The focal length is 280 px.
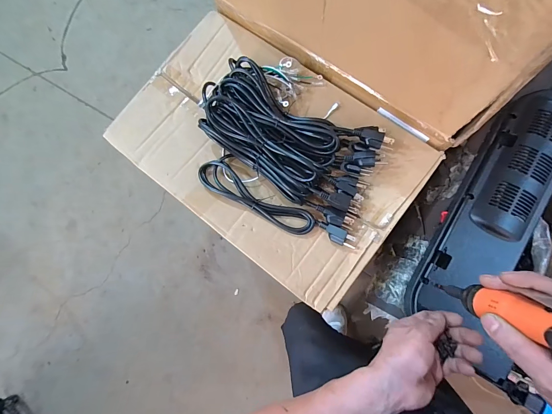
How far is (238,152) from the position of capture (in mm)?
499

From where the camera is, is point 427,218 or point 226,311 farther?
point 226,311

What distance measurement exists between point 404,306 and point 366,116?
0.34 meters

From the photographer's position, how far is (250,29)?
0.56 m

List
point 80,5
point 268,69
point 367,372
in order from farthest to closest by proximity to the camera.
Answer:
point 80,5
point 268,69
point 367,372

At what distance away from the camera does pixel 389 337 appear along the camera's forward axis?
387 mm

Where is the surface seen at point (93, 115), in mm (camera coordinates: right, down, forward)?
(-1004, -499, 1560)

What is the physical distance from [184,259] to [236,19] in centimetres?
116.9

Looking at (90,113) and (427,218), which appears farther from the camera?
(90,113)

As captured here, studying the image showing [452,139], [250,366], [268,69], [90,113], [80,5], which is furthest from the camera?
[80,5]

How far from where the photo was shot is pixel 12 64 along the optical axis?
1.64 meters

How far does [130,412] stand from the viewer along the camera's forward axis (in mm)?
1352

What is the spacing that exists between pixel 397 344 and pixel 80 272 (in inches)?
62.02

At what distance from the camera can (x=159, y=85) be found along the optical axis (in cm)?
56.0

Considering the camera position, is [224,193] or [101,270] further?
[101,270]

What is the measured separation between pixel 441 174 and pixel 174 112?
20.90 inches

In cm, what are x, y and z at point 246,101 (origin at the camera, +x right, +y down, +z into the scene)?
(-5.3, -18.6, 50.3)

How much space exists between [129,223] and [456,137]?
4.958 ft

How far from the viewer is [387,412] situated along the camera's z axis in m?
0.35

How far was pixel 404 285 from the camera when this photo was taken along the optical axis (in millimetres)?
507

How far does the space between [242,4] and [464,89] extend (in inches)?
16.04

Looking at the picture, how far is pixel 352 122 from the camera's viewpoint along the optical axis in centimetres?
51.8

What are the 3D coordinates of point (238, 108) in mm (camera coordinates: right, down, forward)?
(-65, -170, 490)
